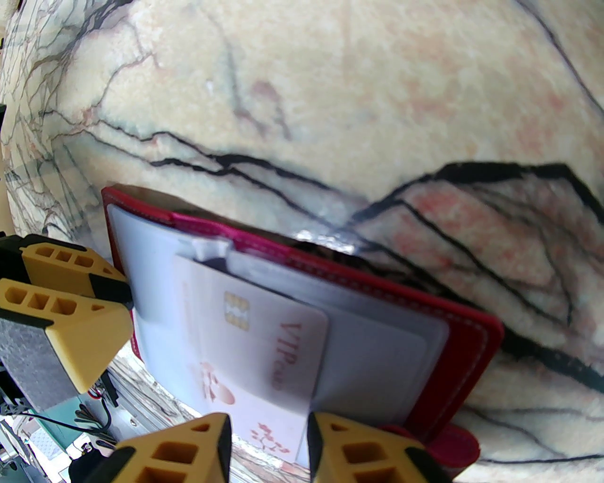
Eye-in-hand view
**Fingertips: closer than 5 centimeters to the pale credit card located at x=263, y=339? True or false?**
true

